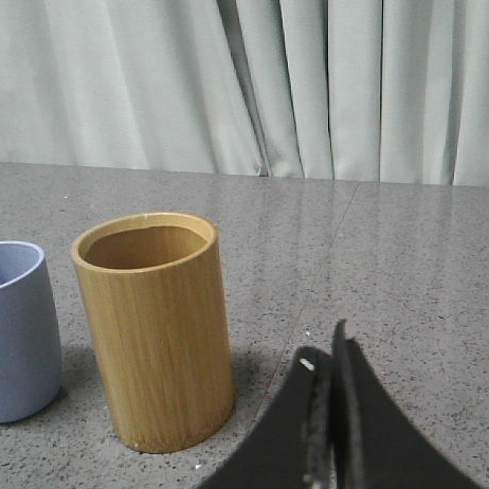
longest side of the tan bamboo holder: 15.1cm
